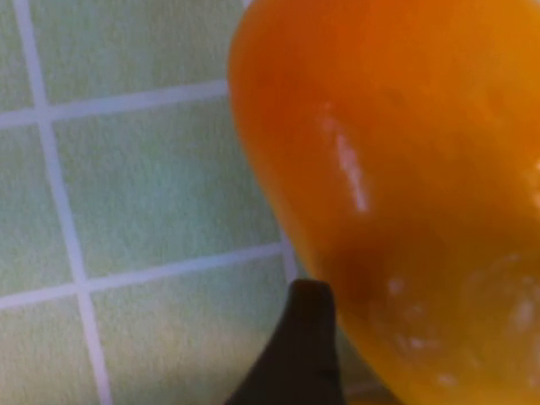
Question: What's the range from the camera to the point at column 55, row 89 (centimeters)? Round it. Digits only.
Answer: 15

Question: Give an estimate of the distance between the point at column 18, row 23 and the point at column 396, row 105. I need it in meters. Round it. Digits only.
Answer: 0.08

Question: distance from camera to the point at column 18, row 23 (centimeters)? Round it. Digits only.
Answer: 14

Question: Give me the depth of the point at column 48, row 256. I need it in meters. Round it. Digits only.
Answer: 0.15

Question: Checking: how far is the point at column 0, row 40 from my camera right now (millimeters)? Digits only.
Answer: 144

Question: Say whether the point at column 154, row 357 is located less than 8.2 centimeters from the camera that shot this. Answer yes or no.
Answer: no

